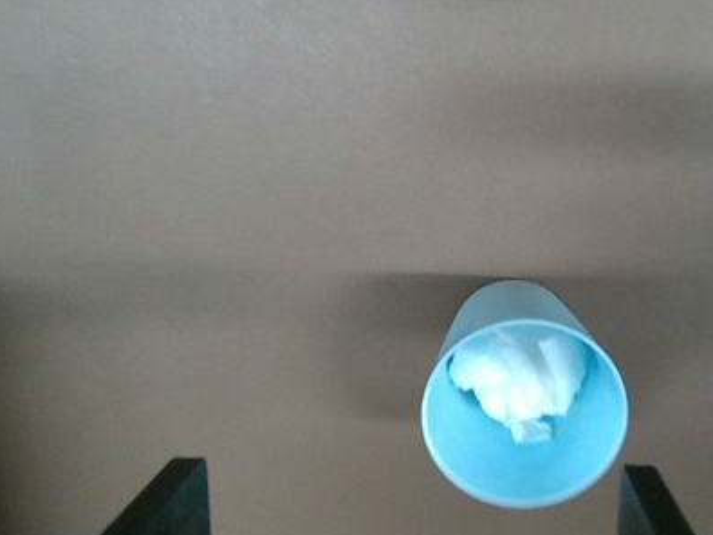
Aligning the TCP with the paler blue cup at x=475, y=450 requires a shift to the right.
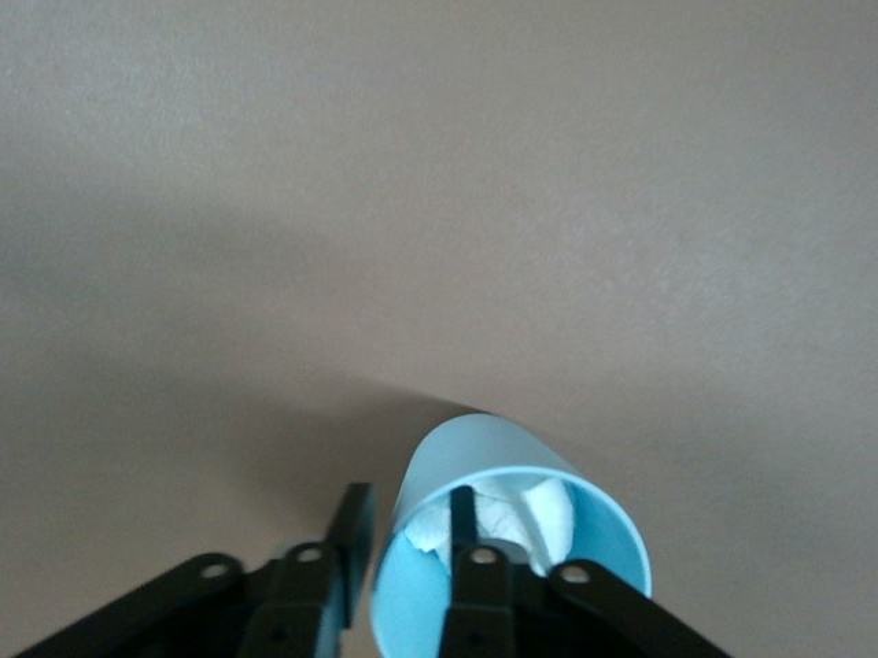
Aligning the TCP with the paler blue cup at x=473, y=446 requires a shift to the right.
